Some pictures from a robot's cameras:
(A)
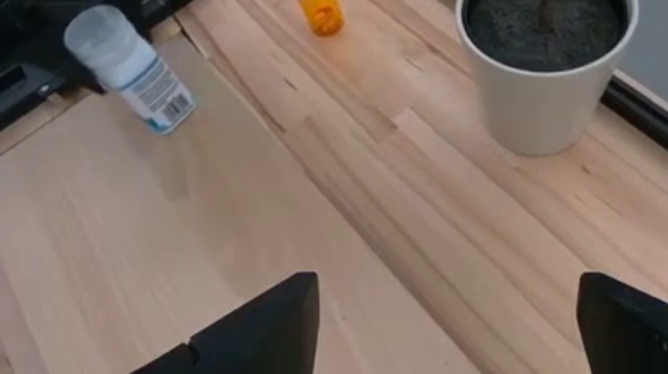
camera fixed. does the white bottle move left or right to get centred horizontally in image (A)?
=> Right
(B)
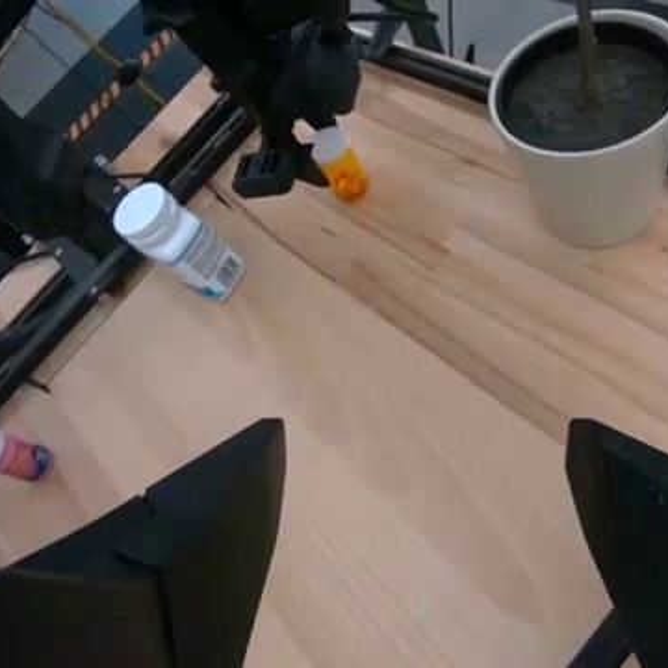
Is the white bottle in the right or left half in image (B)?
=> Left
